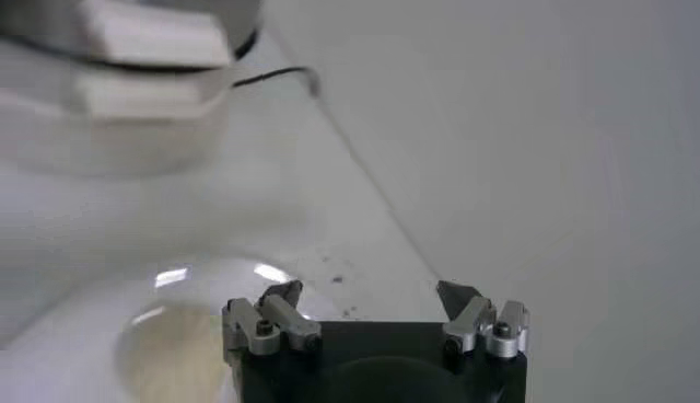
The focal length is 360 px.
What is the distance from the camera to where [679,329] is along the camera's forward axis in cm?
32.3

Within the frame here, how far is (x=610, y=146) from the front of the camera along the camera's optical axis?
13.51 inches

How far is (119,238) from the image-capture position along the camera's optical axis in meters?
0.32

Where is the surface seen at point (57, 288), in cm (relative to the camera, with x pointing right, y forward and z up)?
(-23.6, 28.2, -6.8)

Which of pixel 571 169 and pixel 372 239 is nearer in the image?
pixel 571 169

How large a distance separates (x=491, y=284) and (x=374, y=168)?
22.4cm

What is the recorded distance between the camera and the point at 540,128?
39.7 cm

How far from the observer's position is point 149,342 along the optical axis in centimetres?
28.9

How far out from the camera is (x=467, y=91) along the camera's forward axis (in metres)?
0.46

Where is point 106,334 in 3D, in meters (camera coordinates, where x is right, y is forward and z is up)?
(-0.193, 0.276, -0.102)

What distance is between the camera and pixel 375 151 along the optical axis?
53.6 centimetres

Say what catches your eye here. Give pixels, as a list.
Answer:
- dark cord (273, 73)

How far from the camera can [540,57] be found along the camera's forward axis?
0.39 metres

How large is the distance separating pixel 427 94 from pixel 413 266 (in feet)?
0.76

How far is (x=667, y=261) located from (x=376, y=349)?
0.33 m

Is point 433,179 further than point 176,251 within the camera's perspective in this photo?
Yes

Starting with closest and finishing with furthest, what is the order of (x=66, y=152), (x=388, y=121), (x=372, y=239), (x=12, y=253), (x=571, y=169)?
1. (x=12, y=253)
2. (x=66, y=152)
3. (x=571, y=169)
4. (x=372, y=239)
5. (x=388, y=121)

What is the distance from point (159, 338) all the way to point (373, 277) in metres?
0.23
